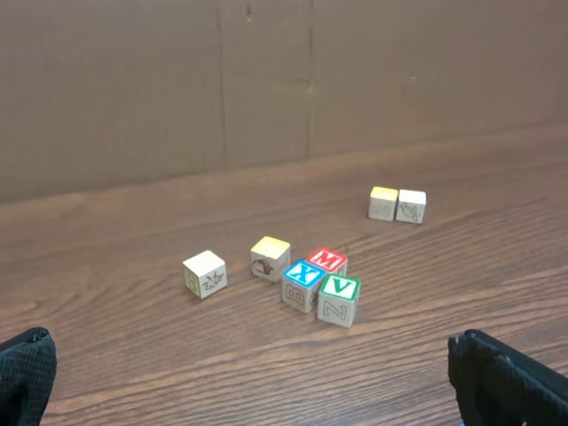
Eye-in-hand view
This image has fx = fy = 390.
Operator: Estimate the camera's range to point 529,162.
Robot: 65.4 cm
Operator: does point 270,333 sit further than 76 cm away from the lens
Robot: no
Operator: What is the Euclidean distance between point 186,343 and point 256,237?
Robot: 17.1 cm
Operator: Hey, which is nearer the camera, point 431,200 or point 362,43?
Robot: point 431,200
